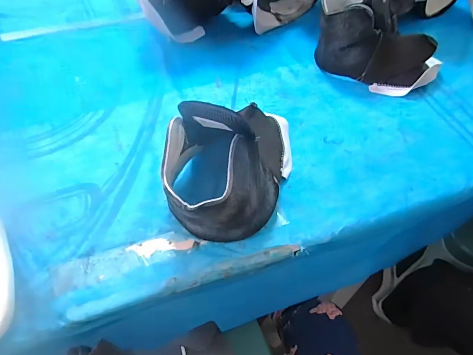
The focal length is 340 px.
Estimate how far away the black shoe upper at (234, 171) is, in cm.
51.0
